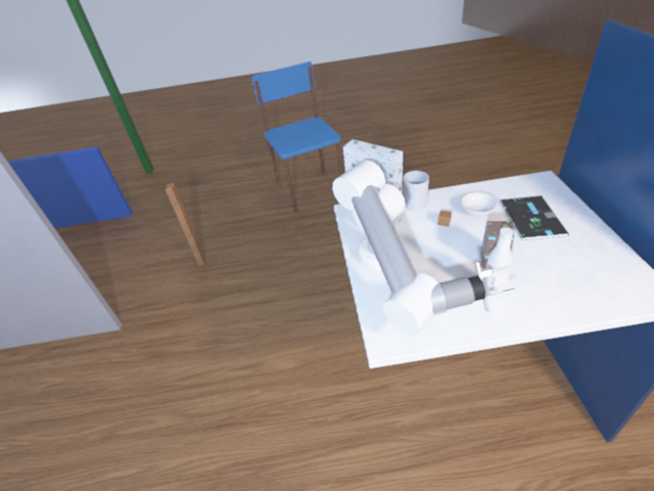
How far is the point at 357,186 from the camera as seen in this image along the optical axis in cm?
115.5

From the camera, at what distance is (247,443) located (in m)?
1.746

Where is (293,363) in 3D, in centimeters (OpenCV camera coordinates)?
(-16.3, 57.8, 201.4)

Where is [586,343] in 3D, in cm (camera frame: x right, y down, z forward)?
(102.5, 38.6, 162.7)

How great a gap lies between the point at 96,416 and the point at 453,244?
1781 millimetres

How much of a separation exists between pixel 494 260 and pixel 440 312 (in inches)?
8.43

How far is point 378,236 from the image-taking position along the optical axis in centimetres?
109.1

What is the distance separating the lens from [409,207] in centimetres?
150.2

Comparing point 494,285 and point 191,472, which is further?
point 191,472

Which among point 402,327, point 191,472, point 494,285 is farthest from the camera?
point 191,472

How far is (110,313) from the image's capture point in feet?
7.291

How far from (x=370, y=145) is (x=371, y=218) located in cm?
33.4

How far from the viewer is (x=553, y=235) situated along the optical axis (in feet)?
4.329

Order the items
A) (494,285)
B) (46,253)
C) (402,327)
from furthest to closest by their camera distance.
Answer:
(46,253), (494,285), (402,327)

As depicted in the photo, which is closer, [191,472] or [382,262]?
[382,262]

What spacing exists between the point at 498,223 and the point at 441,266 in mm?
208

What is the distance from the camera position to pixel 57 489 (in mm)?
1690

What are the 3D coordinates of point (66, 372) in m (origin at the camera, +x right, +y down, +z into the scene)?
(-1.341, 0.656, 2.120)

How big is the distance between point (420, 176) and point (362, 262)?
1.375ft

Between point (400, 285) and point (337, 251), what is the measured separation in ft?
5.176

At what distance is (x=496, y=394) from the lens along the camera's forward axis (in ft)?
5.868

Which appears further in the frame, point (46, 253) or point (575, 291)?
point (46, 253)

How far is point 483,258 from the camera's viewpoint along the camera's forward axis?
1.241m
